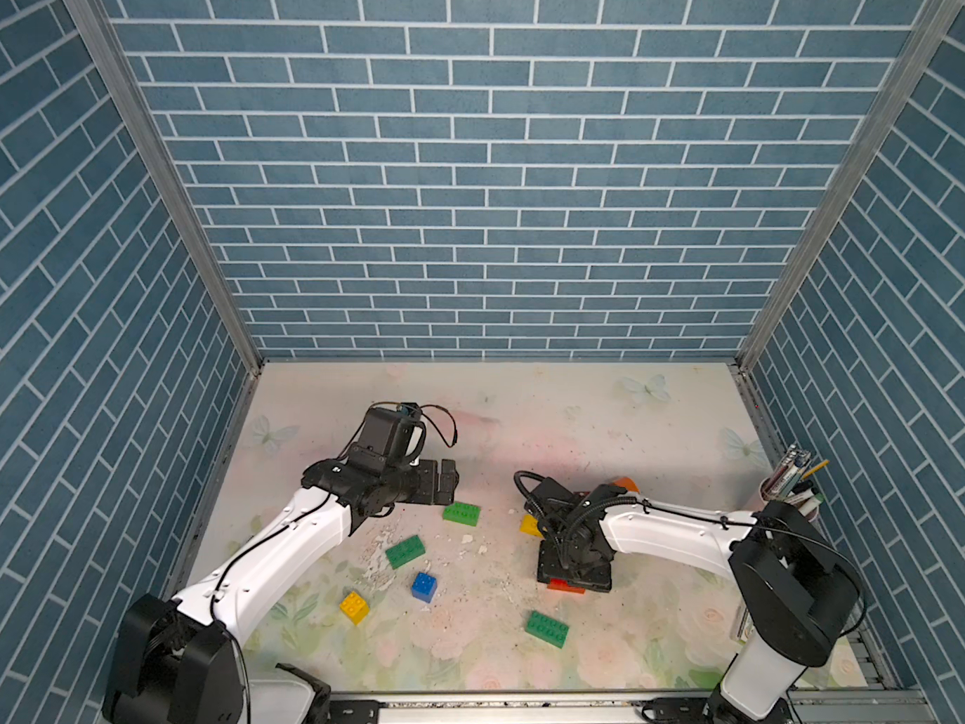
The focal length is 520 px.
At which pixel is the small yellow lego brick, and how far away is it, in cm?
(357, 609), 83.3 cm
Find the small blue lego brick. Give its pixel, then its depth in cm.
(424, 586), 85.6 cm
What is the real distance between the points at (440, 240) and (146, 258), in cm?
51.6
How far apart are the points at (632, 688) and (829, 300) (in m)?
0.797
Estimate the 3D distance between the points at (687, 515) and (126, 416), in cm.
83.5
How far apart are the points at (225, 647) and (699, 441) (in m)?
0.964
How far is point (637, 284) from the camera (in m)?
1.108
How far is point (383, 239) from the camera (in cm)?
102.2
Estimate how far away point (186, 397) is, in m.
0.997
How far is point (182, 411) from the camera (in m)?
0.982
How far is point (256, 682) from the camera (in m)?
0.548
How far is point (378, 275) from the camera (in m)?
1.092
